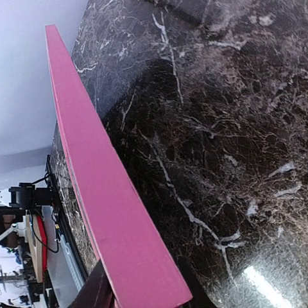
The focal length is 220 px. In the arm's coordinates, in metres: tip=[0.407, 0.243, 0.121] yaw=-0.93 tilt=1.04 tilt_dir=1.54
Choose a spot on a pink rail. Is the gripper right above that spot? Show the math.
Pink rail: pixel (103, 192)
Spot straight below the gripper: (252, 226)
Gap right in the image ≈ 0.007 m (measured parallel to the ground, though from here the point appears left of the landing spot)
Gap up in the image ≈ 0.036 m
Image right, in the arm's axes = (cos(yaw), sin(yaw)) = (cos(-0.93), sin(-0.93)) = (0.598, -0.802)
Image up, in the arm's axes = (-sin(yaw), cos(yaw)) = (0.802, 0.598)
Move = gap right × image right + gap up × image up = 0.007 × (0.598, -0.802) + 0.036 × (0.802, 0.598) = (0.033, 0.016) m
Goal = tip + move = (0.407, 0.243) + (0.033, 0.016) = (0.440, 0.259) m
Length of the move = √(0.033² + 0.016²) = 0.037 m
Lined up (within 0.02 m)? 0.037 ≥ 0.02, so no
